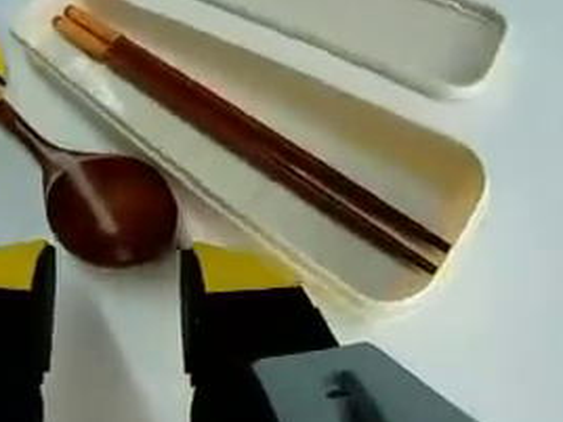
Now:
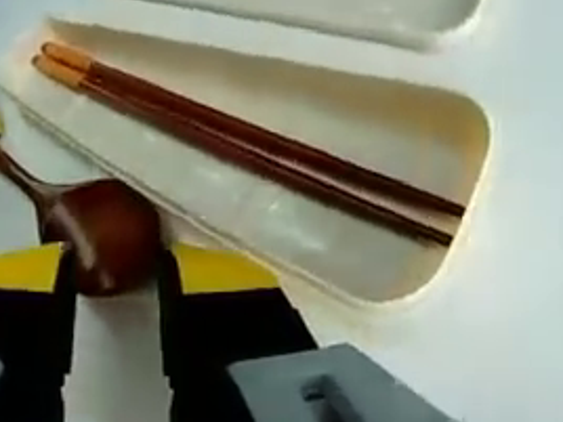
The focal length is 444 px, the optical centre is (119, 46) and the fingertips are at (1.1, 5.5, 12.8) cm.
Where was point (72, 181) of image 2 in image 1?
[85, 149]
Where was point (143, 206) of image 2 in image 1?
[162, 188]
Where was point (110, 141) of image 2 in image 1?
[125, 111]
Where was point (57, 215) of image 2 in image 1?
[73, 180]
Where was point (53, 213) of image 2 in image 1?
[65, 177]
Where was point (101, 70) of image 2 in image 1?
[127, 45]
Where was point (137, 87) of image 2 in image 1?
[162, 69]
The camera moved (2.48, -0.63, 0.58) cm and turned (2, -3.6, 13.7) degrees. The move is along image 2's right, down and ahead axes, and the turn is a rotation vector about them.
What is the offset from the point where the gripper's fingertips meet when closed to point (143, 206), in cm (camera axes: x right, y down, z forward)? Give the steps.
Match in image 1: (162, 188)
Lens distortion: small
Corrected for the turn = (162, 188) rotated by (-2, 3.6, -13.7) degrees = (226, 189)
Shift in x = 226 - 143 = 83 px
Pixels from centre = 226 - 119 = 107 px
Depth = (focal length * move right - pixels from centre * move ahead) / shift = (444 * 2.48 - 107 * 0.58) / 83 = (1101.12 - 62.06) / 83 = 1039.06 / 83 = 12.5 cm
Right of the camera ≈ 0.7 cm
Down from the camera ≈ 4.7 cm
Offset = (right, down, depth) - fingertips = (0.7, 4.7, 12.5) - (1.1, 5.5, 12.8) = (-0.4, -0.8, -0.3) cm
Between the fingers? yes
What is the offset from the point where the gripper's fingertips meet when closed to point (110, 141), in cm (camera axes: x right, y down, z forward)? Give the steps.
Match in image 1: (125, 111)
Lens distortion: small
Corrected for the turn = (125, 111) rotated by (-2, 3.6, -13.7) degrees = (170, 120)
Shift in x = 170 - 110 = 60 px
Pixels from centre = 170 - 119 = 51 px
Depth = (focal length * move right - pixels from centre * move ahead) / shift = (444 * 2.48 - 51 * 0.58) / 60 = (1101.12 - 29.58) / 60 = 1071.54 / 60 = 17.9 cm
Right of the camera = (x - centre x) * depth / focal length = (110 - 119) * 17.9 / 444 = -0.4 cm
Down from the camera = (y - centre y) * depth / focal length = (141 - 46) * 17.9 / 444 = 3.8 cm
Offset = (right, down, depth) - fingertips = (-0.4, 3.8, 17.9) - (1.1, 5.5, 12.8) = (-1.5, -1.7, 5.1) cm
Between the fingers? no
